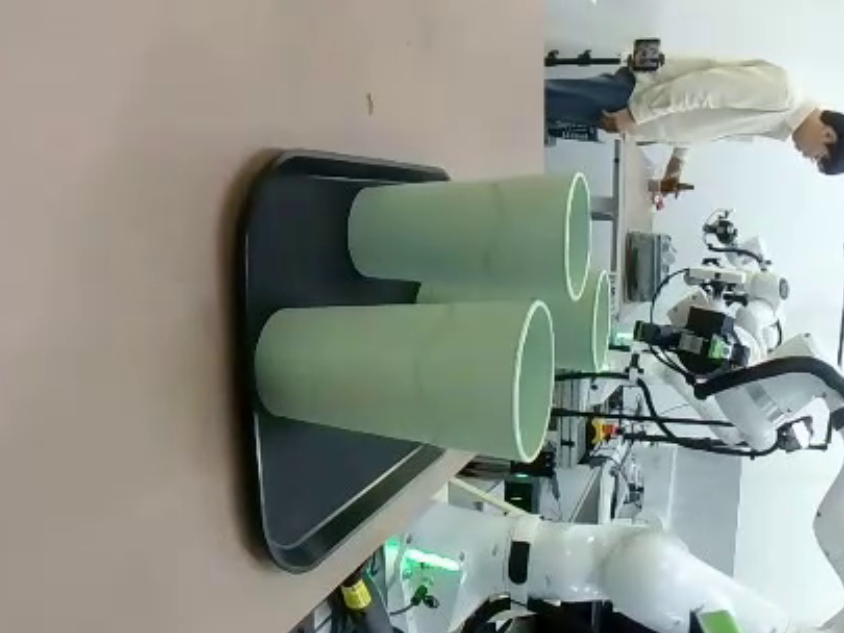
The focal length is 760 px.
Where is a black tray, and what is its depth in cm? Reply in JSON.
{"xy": [317, 479], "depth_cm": 49.2}
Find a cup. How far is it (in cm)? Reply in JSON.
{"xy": [442, 375], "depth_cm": 35.9}
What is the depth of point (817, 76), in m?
3.09
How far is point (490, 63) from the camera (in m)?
0.82
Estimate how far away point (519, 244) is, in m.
0.45
